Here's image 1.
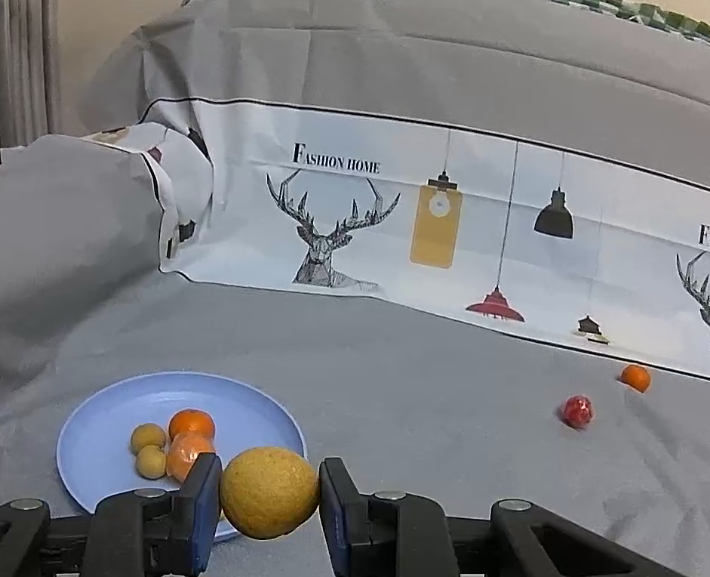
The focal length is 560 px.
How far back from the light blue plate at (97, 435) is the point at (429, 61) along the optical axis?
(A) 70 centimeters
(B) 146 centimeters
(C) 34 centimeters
C

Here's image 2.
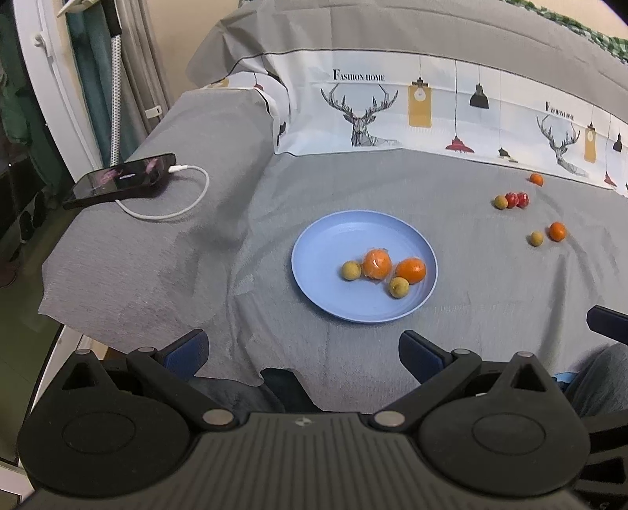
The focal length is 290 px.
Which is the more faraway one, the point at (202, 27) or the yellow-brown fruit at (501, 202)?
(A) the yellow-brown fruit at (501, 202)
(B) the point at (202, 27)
B

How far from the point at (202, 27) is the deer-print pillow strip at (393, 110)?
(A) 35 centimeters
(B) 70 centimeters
B

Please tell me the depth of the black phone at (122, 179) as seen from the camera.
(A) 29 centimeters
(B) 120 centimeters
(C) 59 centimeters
A

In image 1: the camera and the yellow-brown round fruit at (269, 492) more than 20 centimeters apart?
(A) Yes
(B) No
B

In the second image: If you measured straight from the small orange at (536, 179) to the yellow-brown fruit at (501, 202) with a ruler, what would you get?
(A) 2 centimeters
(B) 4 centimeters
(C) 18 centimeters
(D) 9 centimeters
C

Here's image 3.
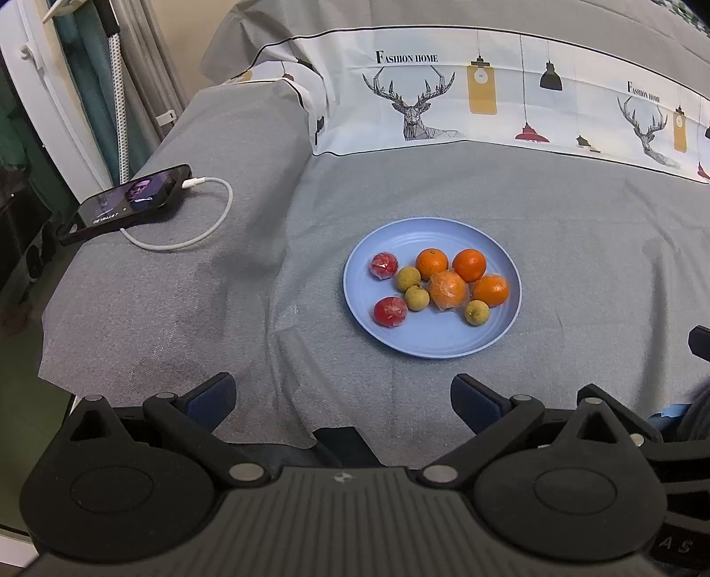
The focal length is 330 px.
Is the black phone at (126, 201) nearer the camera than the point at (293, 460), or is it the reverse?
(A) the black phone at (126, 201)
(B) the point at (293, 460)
B

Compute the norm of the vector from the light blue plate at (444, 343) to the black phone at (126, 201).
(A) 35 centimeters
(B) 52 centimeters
A

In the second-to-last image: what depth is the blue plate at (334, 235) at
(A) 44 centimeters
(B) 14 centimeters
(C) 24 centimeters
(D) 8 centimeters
A

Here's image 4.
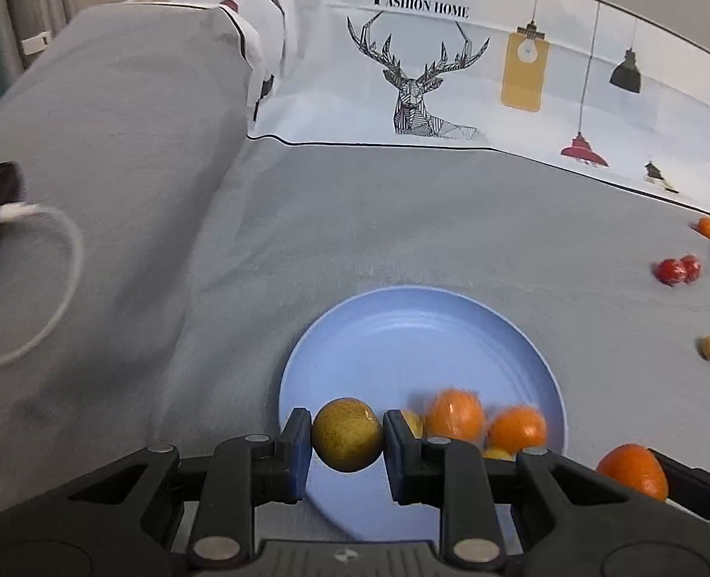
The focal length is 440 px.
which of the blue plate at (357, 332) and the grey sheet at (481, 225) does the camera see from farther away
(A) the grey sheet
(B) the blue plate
A

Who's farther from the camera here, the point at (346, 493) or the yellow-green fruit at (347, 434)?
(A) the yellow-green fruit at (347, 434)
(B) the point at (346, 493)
B

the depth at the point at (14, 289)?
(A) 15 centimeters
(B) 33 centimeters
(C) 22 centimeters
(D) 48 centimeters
A

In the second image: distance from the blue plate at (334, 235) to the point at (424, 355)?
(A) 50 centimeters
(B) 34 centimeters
B

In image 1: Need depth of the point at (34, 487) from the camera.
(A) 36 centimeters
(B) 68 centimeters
A

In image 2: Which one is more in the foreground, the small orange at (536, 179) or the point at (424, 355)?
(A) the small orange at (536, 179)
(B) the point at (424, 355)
B

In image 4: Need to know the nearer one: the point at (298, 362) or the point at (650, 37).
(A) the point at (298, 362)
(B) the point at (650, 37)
A

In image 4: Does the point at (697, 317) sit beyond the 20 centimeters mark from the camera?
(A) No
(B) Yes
B

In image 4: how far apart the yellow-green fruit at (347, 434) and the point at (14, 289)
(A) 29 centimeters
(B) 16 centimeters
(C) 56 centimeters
B

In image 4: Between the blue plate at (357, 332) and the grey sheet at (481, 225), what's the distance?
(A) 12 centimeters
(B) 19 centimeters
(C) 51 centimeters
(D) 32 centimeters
B

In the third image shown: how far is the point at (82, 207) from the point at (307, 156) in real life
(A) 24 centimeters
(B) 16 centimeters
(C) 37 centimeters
C

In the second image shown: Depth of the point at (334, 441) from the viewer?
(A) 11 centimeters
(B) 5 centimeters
B

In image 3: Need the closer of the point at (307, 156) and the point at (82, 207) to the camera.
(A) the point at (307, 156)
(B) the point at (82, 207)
B

